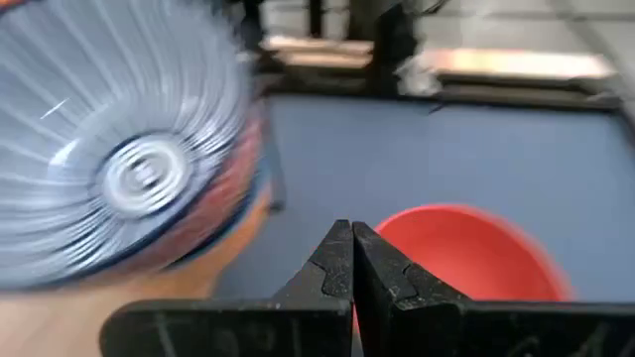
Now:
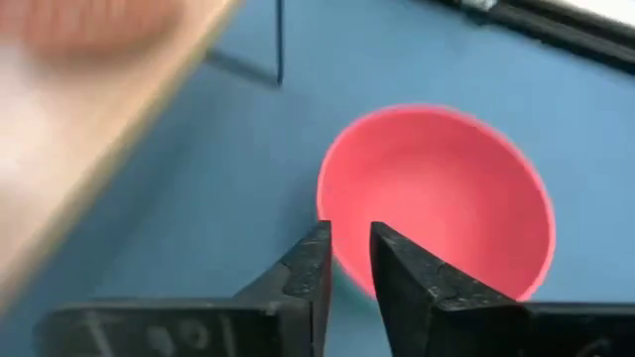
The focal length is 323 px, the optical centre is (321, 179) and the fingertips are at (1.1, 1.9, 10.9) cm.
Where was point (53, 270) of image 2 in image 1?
out of view
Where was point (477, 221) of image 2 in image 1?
[497, 291]
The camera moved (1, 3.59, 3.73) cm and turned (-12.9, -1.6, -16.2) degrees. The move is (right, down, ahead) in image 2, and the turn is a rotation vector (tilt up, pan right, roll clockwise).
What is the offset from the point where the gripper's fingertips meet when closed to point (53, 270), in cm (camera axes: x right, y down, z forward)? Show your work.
In image 1: out of view, so can't triangulate
Depth by eye ≈ 25.1 cm
Right of the camera ≈ -21.2 cm
Down from the camera ≈ 7.1 cm
From the fingertips = (right, down, depth) − fingertips = (-21.2, 7.1, 25.1) − (1.1, 1.9, 10.9) = (-22.3, 5.2, 14.2) cm
Is that point where the fingertips would close? no
